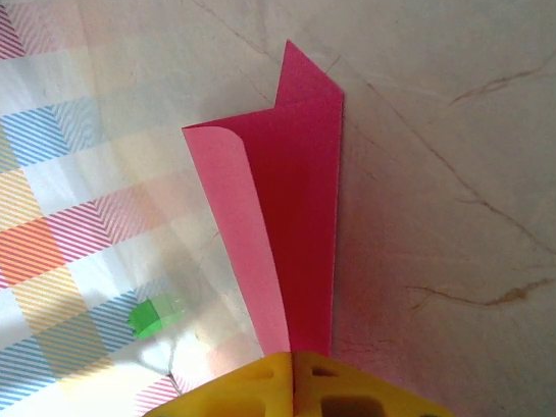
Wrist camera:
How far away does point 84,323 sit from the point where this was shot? 682 millimeters
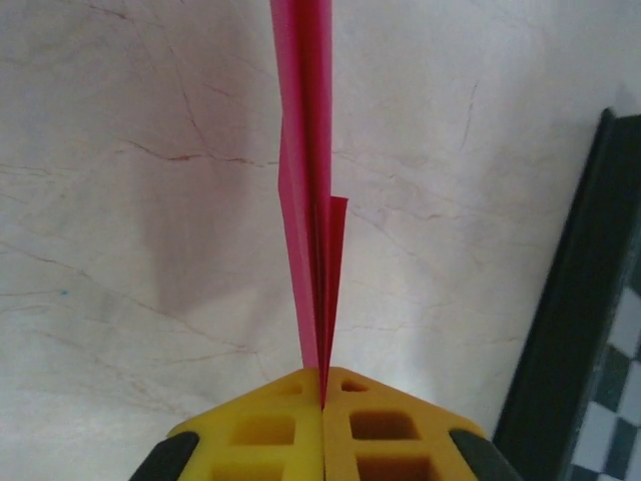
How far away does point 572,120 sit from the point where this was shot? 290 millimeters
